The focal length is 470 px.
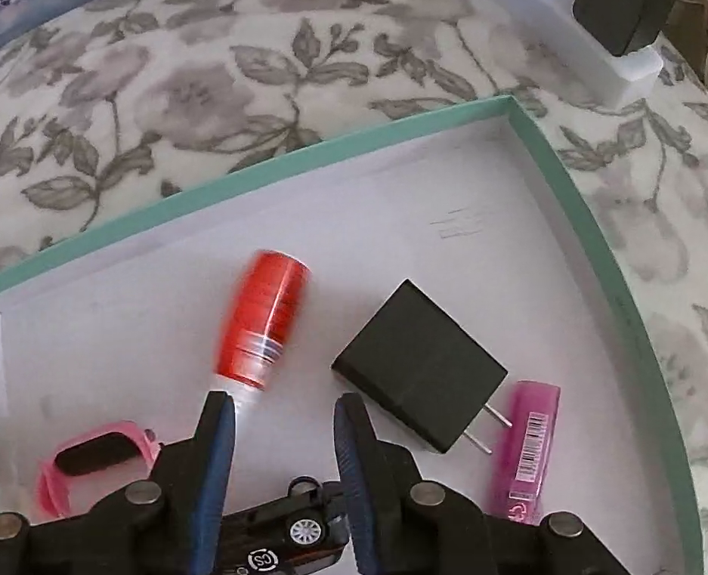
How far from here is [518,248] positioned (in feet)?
0.649

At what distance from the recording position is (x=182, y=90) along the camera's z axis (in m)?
0.243

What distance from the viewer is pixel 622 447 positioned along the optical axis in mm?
167

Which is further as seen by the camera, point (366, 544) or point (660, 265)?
point (660, 265)

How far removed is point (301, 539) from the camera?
13.3 cm

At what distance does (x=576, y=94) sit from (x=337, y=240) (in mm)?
169

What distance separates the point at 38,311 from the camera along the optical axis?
7.75 inches

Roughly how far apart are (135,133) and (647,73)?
299 millimetres

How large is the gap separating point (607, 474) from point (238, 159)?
0.746ft

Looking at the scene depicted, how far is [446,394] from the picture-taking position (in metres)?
0.154

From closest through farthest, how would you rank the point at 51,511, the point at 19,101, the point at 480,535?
the point at 480,535 → the point at 51,511 → the point at 19,101

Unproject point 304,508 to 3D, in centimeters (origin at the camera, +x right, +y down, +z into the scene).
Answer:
(-1.4, 7.2, 14.0)

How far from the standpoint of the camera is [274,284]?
182 mm

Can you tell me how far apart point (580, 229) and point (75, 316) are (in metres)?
0.235

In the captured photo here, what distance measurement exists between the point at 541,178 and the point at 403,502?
167mm

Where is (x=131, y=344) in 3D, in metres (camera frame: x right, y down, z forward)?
(-0.099, 0.026, 0.190)

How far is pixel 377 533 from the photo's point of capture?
72mm

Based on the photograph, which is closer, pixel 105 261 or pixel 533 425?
pixel 533 425

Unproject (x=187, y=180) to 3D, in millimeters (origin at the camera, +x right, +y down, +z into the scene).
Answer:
(-83, -55, 220)

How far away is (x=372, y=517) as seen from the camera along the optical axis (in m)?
0.076

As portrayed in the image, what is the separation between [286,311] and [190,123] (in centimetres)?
12.8

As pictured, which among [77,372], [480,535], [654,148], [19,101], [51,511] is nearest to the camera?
[480,535]
